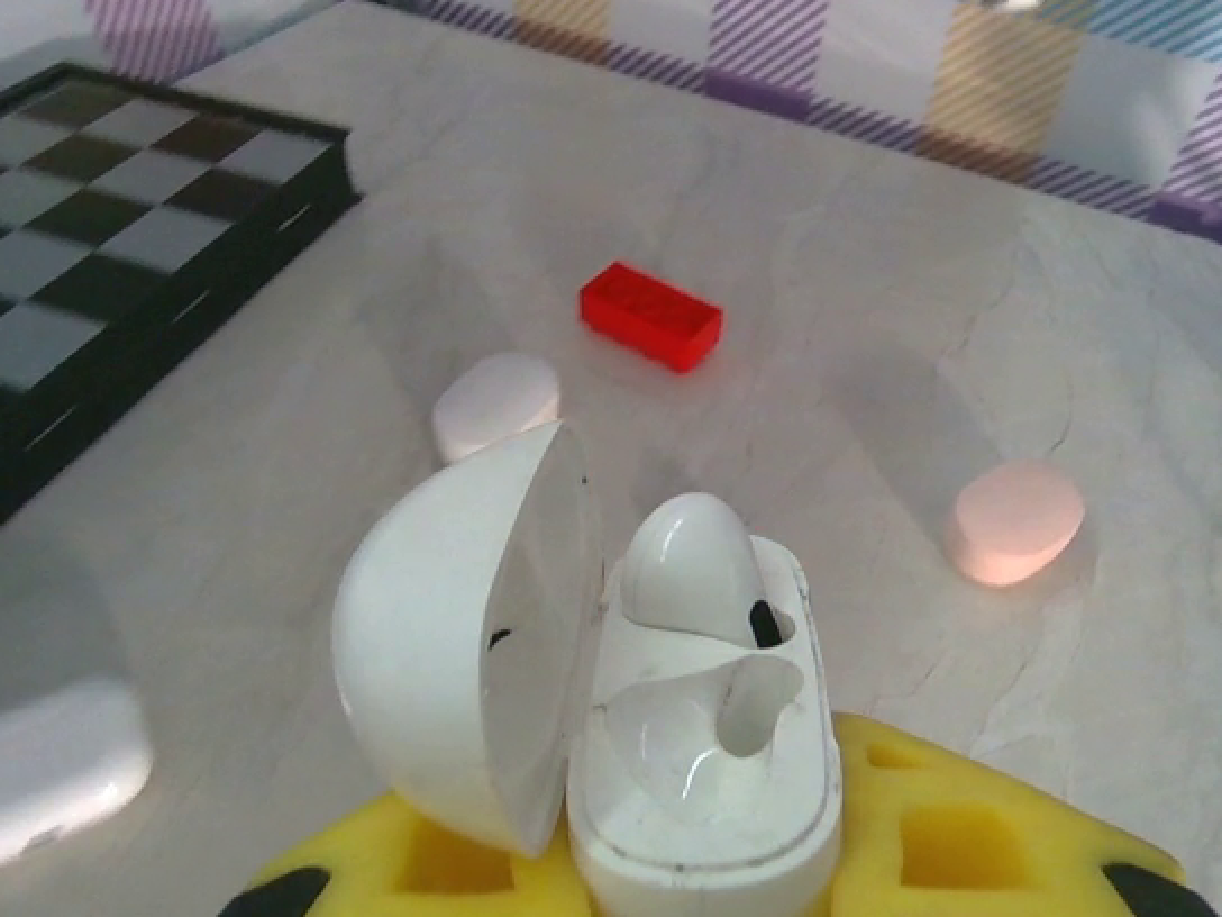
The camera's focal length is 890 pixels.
> Not the length, the width: how wide is the red block at pixel (652, 318)?
Around 3.7 cm, I'd say.
> Looking at this picture, how long is the red block at pixel (652, 318)?
7.0 cm or so.
> Guess how far the charging case at pixel (675, 740) is from the lens.
Its depth is about 6.4 cm.
> how far is it the charging case at pixel (675, 740) to the red block at pixel (652, 318)
That's roughly 36.1 cm.
